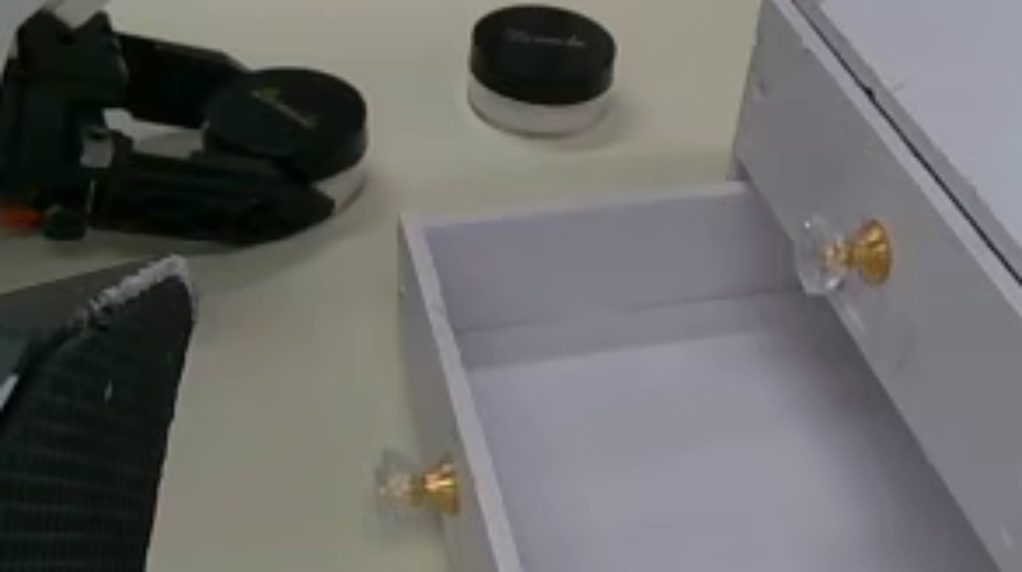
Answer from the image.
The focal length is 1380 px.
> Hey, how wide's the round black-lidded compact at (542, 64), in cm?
5.0
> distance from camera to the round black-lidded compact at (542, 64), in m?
0.474
